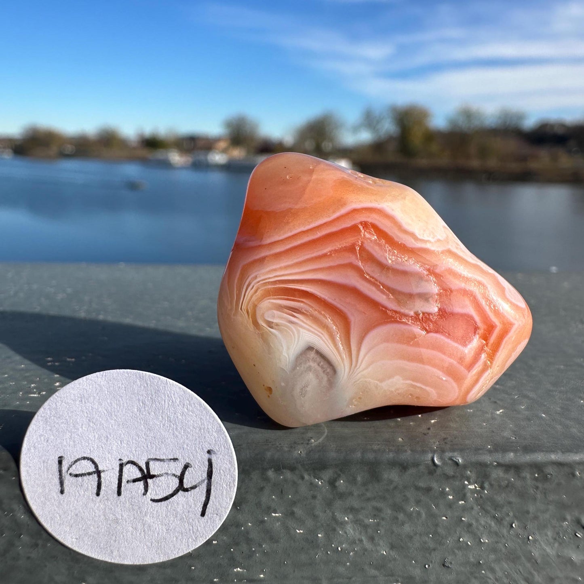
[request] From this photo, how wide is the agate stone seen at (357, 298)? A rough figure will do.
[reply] 4 cm
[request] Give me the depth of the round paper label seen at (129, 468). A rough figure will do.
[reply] 10 cm
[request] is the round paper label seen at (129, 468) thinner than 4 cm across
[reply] yes
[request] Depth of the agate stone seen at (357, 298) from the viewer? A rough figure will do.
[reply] 11 cm
